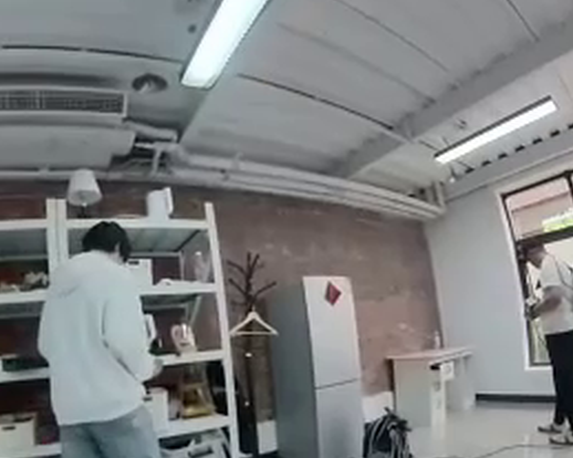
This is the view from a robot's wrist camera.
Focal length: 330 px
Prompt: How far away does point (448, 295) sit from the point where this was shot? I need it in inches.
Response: 191 in from the camera.

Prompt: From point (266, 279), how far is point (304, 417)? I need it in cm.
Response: Somewhere around 127 cm.

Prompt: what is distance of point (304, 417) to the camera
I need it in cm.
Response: 242 cm.

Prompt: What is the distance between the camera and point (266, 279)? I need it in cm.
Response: Somewhere near 318 cm.

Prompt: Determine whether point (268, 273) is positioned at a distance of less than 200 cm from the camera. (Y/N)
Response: N.

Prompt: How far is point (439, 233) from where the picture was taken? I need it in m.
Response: Roughly 5.11 m from the viewpoint.

